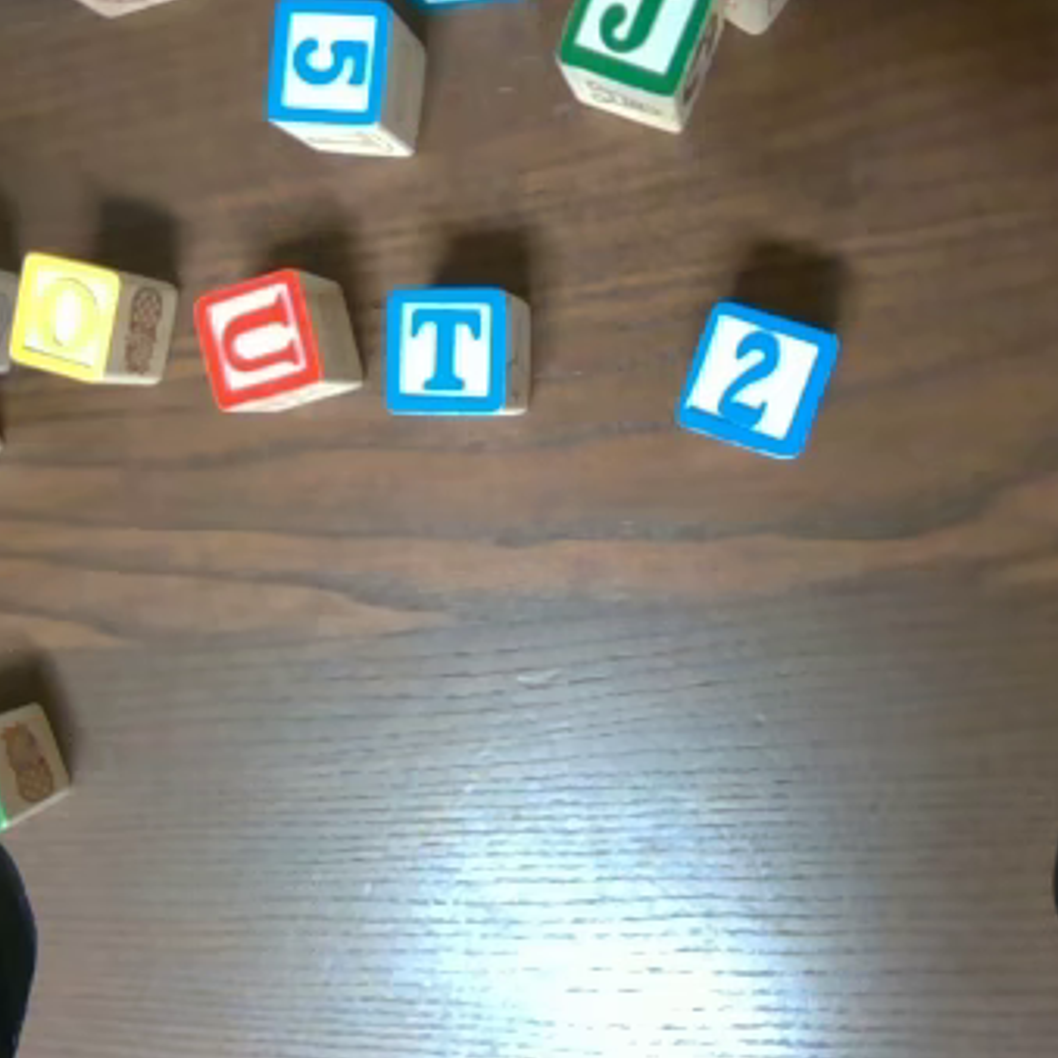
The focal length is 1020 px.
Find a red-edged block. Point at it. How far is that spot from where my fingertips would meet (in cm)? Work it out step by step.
Where the fingertips would meet: at (505, 901), depth ~ 9.5 cm
Red-edged block: at (279, 344), depth ~ 25.7 cm
Ahead = object depth - fingertip depth = 25.7 - 9.5 = 16.2 cm
Right of the fingertips ~ -5.8 cm
Down from the fingertips ~ -8.2 cm
Straight-line distance = sqrt(ahead**2 + right**2 + down**2) = sqrt(16.2**2 + (-5.8)**2 + (-8.2)**2) = 19.1 cm
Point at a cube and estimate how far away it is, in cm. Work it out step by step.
Position in the image: (347, 67)
Edges: (273, 67), (422, 83)
Size in pixels = sqrt((422 - 273)**2 + (83 - 67)**2) = 150 px
True size ~ 3.8 cm
Depth = focal length * true size / size in pixels = 1020 * 3.8 / 150 = 25.8 cm
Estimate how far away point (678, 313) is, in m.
0.264
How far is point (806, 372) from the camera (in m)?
0.229
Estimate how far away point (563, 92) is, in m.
0.265
